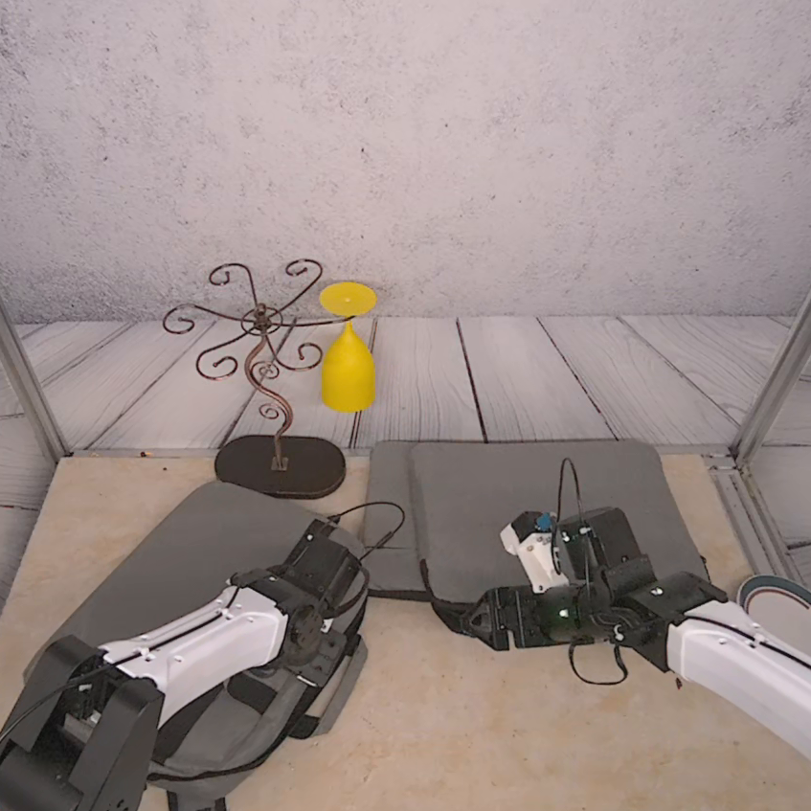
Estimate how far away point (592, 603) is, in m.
0.707
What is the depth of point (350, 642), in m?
0.958
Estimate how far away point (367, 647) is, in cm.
99.9
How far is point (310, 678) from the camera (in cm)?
84.0
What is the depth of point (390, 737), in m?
0.911
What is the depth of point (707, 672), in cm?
57.4
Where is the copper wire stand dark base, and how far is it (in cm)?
(277, 465), 119.1 cm
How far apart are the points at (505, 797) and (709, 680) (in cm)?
38.4
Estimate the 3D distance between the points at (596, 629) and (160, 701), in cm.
42.8
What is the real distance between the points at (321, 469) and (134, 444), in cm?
34.5
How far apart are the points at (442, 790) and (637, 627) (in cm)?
38.0
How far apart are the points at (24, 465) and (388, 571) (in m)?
0.626
